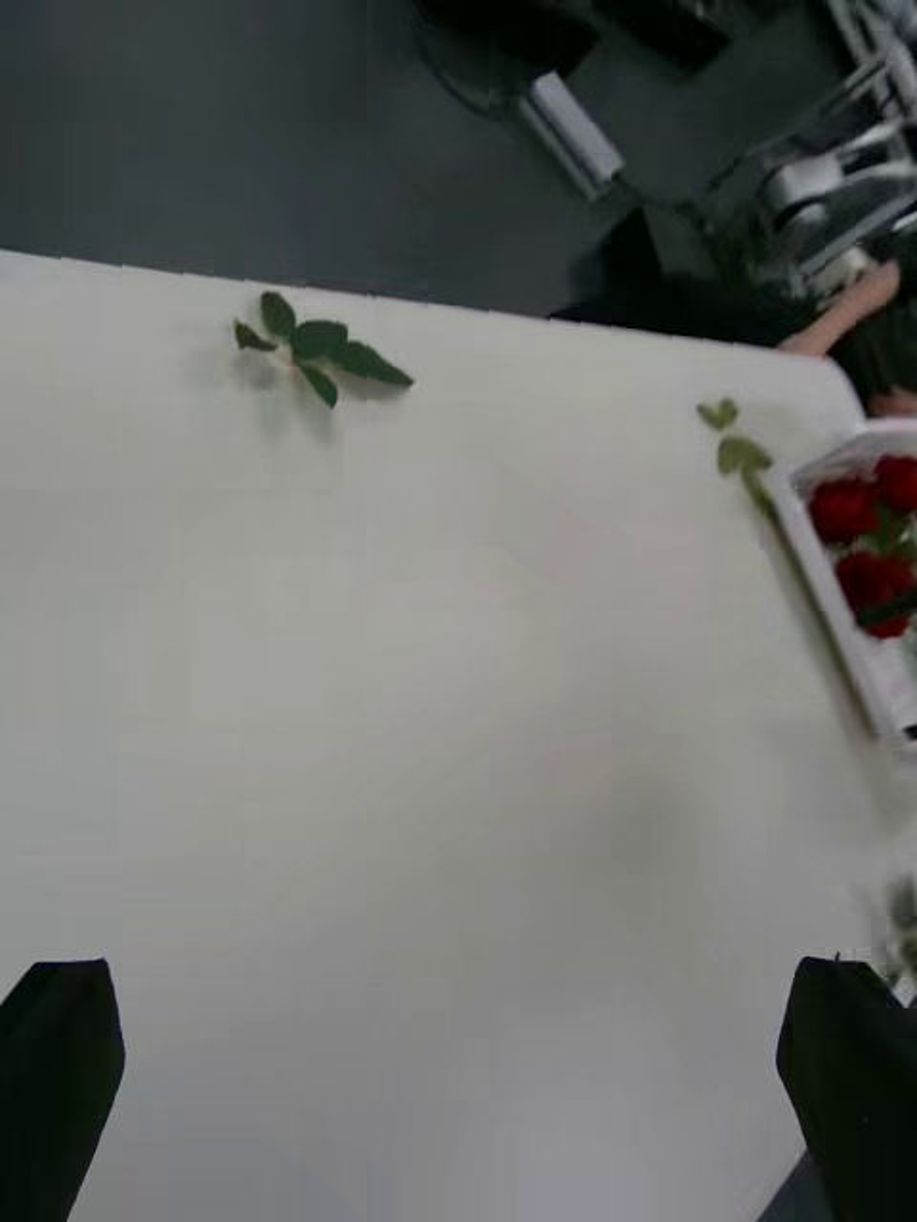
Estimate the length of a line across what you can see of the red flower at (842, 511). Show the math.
Actual size ≈ 7.6 cm
Edges: (837, 479), (847, 544)
Apparent size = sqrt((847 - 837)^2 + (544 - 479)^2) = 66 px
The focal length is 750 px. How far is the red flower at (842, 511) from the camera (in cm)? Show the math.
Depth = focal length * actual size / apparent size = 750 * 7.6 / 66 = 86.4 cm
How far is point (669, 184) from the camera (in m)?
2.863
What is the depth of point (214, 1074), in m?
0.348
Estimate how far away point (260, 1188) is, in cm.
34.4
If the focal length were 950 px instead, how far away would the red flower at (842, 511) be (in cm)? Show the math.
Depth = focal length * actual size / apparent size = 950 * 7.6 / 66 = 109.4 cm
